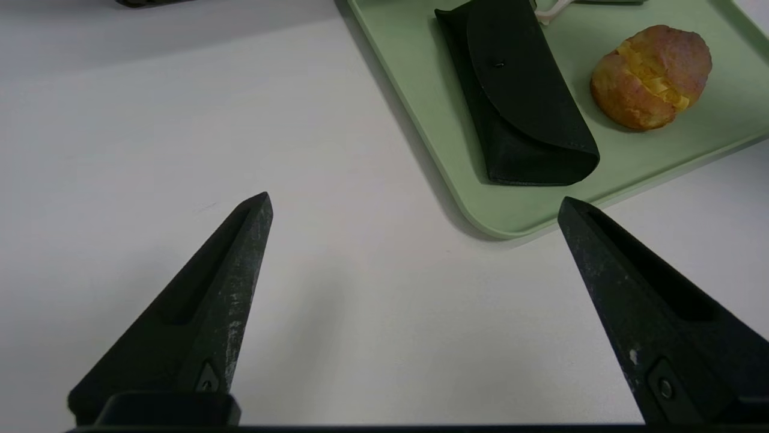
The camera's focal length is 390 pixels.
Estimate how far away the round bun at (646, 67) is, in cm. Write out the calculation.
True size ≈ 7.0 cm
Endpoints: (624, 39), (682, 112)
Apparent size = √((682 − 624)² + (112 − 39)²) = 93 px
Distance = focal length × true size ÷ apparent size = 390 × 7.0 ÷ 93 = 29.4 cm
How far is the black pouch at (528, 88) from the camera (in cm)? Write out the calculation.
True size ≈ 6.7 cm
Endpoints: (468, 108), (562, 78)
Apparent size = √((562 − 468)² + (108 − 78)²) = 99 px
Distance = focal length × true size ÷ apparent size = 390 × 6.7 ÷ 99 = 26.4 cm
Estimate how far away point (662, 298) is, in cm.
8.3
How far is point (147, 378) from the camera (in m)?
0.063
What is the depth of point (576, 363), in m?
0.233
